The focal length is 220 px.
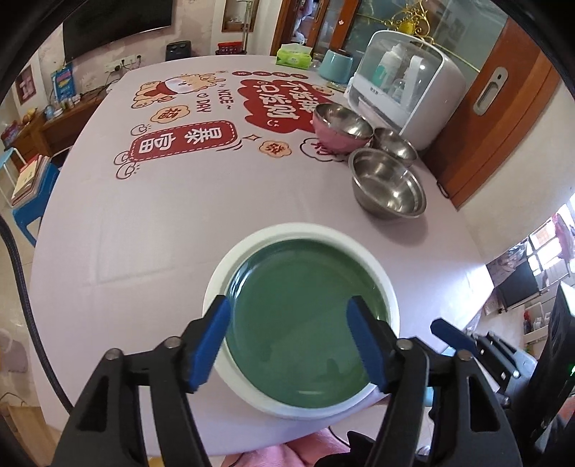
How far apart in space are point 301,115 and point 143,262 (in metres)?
0.444

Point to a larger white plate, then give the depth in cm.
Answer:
(222, 272), 22.6 cm

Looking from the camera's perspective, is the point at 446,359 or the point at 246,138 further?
the point at 246,138

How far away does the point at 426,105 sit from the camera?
331 millimetres

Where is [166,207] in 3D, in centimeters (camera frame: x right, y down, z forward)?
(-16.6, -5.0, 27.1)

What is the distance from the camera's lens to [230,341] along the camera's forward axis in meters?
0.195

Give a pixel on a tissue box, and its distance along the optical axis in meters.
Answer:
(294, 55), 0.621 meters

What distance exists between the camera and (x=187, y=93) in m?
0.436

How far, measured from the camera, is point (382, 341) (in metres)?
0.081

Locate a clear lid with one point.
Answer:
(406, 90)

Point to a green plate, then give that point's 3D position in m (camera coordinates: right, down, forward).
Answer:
(301,323), at (0.016, 0.082, 0.219)

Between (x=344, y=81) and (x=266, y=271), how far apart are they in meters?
0.807

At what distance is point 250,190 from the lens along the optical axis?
312 mm

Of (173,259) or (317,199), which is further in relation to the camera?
(317,199)

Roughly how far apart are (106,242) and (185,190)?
0.455 ft

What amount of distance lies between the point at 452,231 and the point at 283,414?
0.459 meters

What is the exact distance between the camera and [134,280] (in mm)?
217

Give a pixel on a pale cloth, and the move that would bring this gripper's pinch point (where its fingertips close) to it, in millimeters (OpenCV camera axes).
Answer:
(144,215), offset (-195, -75, 128)

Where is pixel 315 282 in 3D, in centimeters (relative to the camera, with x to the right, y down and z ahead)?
(3.2, 4.2, 23.7)

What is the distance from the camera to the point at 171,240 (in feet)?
0.823

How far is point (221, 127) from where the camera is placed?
37.8cm

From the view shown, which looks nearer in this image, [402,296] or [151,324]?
[151,324]

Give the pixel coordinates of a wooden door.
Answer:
[503,118]
